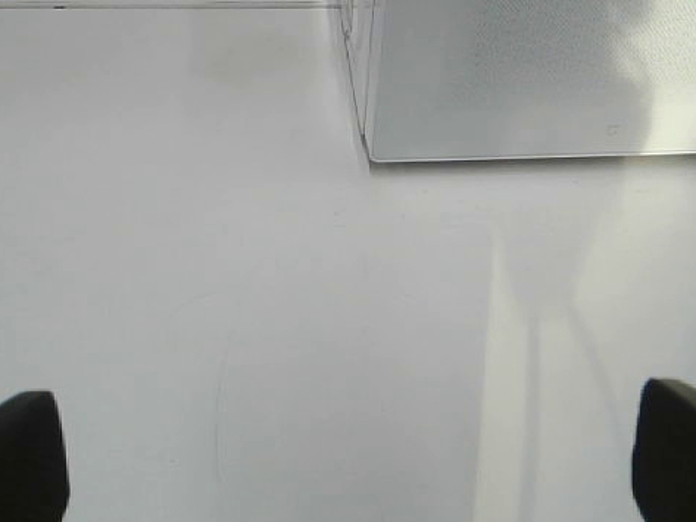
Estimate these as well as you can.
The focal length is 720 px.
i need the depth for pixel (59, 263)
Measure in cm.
About 46.9cm
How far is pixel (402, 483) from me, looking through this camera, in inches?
About 15.1in
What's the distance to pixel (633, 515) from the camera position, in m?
About 0.377m
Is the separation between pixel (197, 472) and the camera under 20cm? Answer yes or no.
No
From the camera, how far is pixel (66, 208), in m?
About 0.502m
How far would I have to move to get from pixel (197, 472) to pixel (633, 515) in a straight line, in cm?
About 22.3cm
